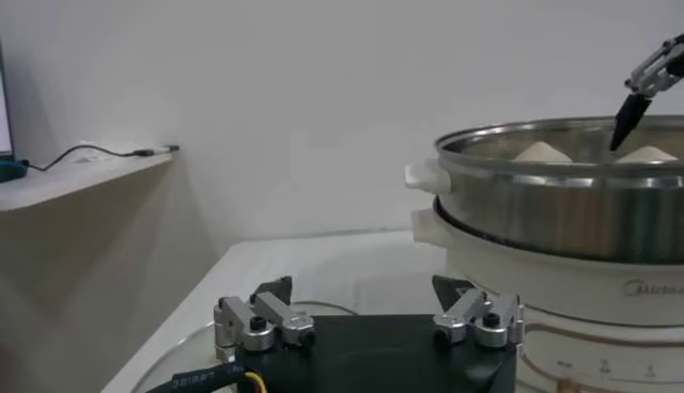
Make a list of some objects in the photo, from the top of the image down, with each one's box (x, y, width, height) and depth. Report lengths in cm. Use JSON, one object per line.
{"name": "computer monitor", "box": [0, 43, 13, 117], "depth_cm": 69.6}
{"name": "white electric cooker", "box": [405, 116, 279, 277], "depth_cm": 25.3}
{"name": "stainless steel steamer", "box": [435, 116, 249, 148], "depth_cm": 24.4}

